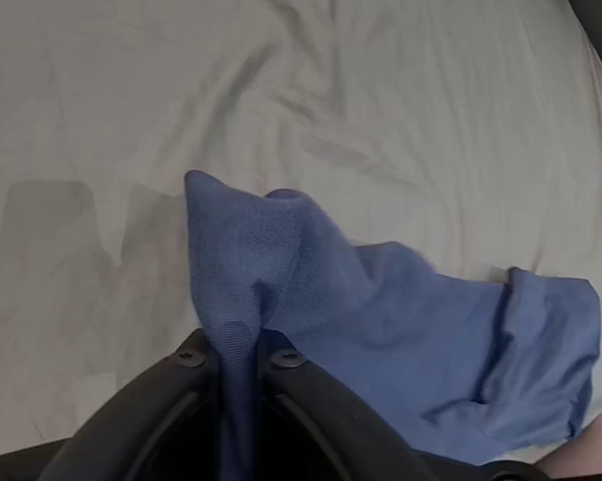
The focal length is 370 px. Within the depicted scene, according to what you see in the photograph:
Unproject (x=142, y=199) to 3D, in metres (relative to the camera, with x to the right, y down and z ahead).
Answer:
(-0.092, -0.022, 0.203)

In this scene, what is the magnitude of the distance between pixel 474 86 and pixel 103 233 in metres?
0.423

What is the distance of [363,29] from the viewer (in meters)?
0.325

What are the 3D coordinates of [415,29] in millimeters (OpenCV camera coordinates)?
(139, -233, 371)

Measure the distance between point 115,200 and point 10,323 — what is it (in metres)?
0.094

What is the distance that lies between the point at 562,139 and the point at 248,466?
0.636m

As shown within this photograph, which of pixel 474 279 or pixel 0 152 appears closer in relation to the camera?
pixel 0 152

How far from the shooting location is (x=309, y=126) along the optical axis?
0.267m

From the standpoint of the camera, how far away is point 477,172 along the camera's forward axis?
35.6cm

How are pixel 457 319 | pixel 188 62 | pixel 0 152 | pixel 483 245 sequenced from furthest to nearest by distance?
1. pixel 483 245
2. pixel 457 319
3. pixel 188 62
4. pixel 0 152

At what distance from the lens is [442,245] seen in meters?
0.308

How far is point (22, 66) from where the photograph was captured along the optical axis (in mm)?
174

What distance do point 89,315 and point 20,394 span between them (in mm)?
62

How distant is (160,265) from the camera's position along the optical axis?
0.664 ft

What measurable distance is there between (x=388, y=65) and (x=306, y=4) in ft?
0.322

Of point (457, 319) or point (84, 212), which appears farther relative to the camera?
point (457, 319)

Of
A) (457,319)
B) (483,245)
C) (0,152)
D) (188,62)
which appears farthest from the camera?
(483,245)

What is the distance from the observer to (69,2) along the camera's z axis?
0.637ft

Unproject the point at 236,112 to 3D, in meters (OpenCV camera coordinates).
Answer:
(-0.043, -0.087, 0.242)

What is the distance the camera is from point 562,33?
0.737m

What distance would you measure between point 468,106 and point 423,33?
10.0 cm

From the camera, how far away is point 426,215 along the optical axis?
306 millimetres

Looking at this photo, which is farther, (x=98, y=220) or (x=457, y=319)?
(x=457, y=319)
